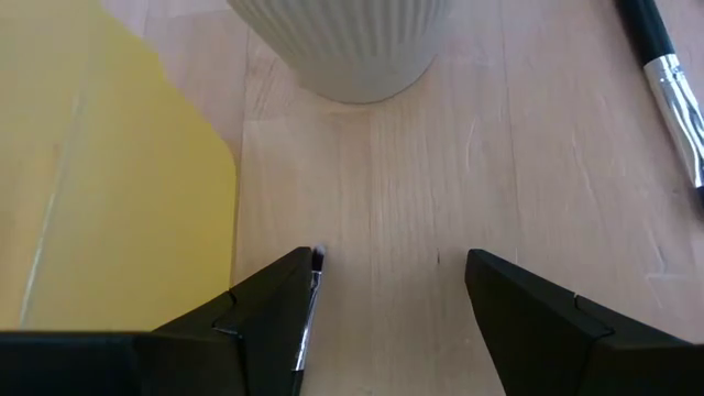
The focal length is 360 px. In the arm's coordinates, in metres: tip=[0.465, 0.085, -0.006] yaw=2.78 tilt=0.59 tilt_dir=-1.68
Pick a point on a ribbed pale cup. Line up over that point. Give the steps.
Ribbed pale cup: pixel (387, 29)
Going straight down, the gripper lands at: (391, 265)
Gap right in the picture ~ 0.004 m
Gap up in the picture ~ 0.054 m
Picture right, in the arm's axes = (cos(yaw), sin(yaw)) = (cos(2.78), sin(2.78)) = (-0.935, 0.354)
Picture up, in the arm's axes = (-sin(yaw), cos(yaw)) = (-0.354, -0.935)
Move = gap right * picture right + gap up * picture up = 0.004 * (-0.935, 0.354) + 0.054 * (-0.354, -0.935) = (-0.023, -0.049) m
New position = tip + move = (0.465, 0.085) + (-0.023, -0.049) = (0.442, 0.036) m
Distance to move = sqrt((-0.023)**2 + (-0.049)**2) = 0.054 m
Lined up to begin with (within 0.02 m)? 0.054 >= 0.02, so no
